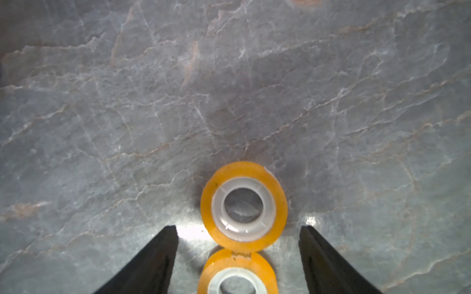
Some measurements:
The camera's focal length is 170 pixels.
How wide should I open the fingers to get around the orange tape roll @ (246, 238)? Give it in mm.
54 mm
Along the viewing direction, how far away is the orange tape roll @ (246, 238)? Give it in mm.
108 mm
